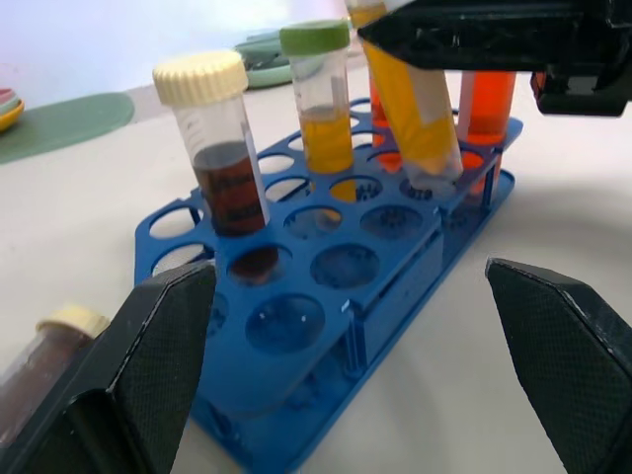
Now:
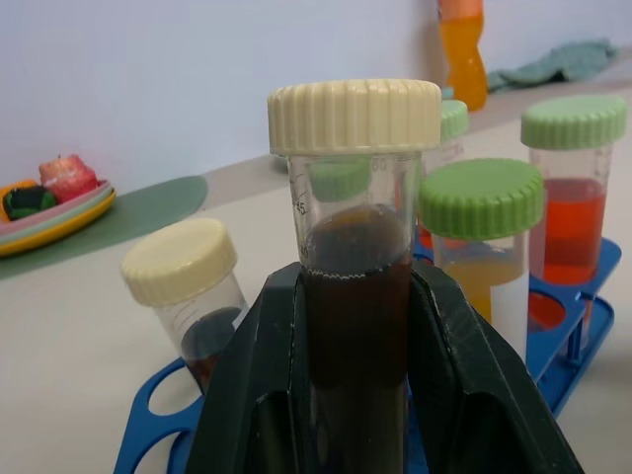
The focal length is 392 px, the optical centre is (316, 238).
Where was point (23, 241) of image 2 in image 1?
out of view
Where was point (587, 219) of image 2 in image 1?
[505, 86]
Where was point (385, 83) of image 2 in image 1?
moved
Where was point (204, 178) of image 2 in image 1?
[128, 94]
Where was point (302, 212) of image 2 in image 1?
moved
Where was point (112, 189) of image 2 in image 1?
[18, 100]
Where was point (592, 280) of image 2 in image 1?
[504, 140]
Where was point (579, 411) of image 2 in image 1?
[491, 235]
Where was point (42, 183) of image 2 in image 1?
out of view
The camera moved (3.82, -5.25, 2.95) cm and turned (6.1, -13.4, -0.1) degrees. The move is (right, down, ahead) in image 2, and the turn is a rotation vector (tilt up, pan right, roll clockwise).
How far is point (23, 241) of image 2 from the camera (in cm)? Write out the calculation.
In image 1: out of view, so can't triangulate
Estimated depth ≈ 46.6 cm
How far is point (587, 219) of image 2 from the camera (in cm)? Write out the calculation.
In image 1: (505, 86)
Lens distortion: small
With the camera's turn undone = (505, 86) rotated by (-6.1, 13.4, 0.1) degrees = (625, 113)
Disparity in y = 113 − 219 = -106 px
Pixels from centre = 113 − 238 = -125 px
Depth = (focal length × move down − pixels from centre × move ahead) / disparity = (392 × (-5.25) − (-125) × 2.95) / (-106) = (-2058 − (-368.75)) / (-106) = -1689.25 / (-106) = 15.9 cm
